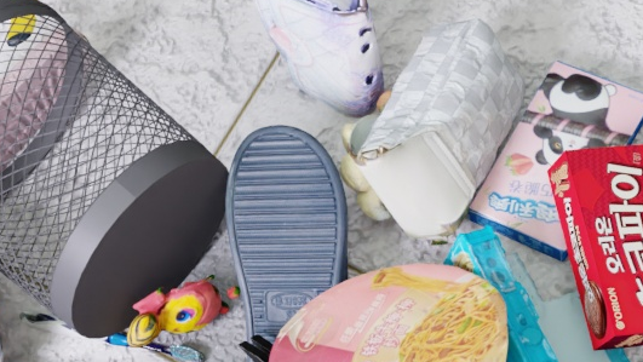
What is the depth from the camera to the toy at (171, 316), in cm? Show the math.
Opposite edges: (126, 337), (228, 305)
Physical size across the view ≈ 9.3 cm
Size in pixels = √((228 − 126)² + (337 − 305)²) = 107 px
Focal length ≈ 1110 px
Depth = focal length × physical size / size in pixels = 1110 × 9.3 / 107 = 96.5 cm
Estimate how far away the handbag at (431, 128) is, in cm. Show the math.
Opposite edges: (483, 22), (374, 218)
Physical size across the view ≈ 18.9 cm
Size in pixels = √((483 − 374)² + (218 − 22)²) = 224 px
Depth = focal length × physical size / size in pixels = 1110 × 18.9 / 224 = 93.7 cm
